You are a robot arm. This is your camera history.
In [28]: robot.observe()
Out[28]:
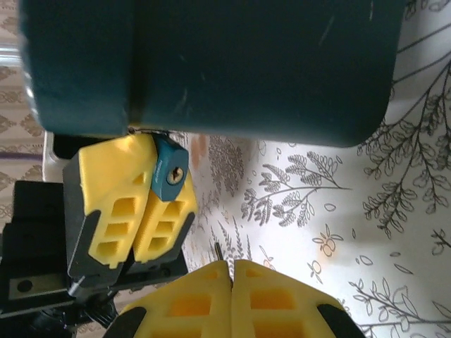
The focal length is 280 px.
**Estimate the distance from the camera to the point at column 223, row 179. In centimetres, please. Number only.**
23.4

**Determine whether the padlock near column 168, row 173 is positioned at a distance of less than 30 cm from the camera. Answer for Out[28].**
Yes

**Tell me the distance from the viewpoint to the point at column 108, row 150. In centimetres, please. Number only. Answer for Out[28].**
12.2

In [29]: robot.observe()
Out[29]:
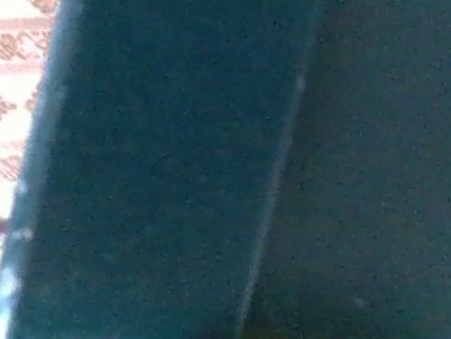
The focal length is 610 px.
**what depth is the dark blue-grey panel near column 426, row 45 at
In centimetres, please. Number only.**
4.7

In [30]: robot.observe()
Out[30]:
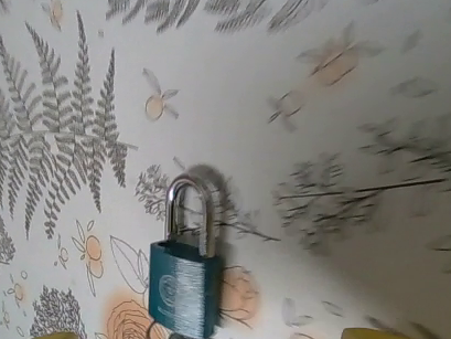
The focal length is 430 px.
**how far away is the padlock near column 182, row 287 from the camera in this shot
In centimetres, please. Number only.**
12.7

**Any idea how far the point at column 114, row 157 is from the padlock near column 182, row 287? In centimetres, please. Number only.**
5.9

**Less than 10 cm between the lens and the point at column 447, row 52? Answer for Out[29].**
Yes

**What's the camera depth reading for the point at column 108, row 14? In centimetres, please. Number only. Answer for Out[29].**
4.5

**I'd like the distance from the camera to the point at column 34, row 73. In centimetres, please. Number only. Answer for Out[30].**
19.5

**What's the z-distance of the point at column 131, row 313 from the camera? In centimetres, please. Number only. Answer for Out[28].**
6.1

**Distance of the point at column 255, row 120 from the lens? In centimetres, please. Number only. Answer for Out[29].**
4.8

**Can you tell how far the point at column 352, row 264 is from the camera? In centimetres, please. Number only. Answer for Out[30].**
10.4

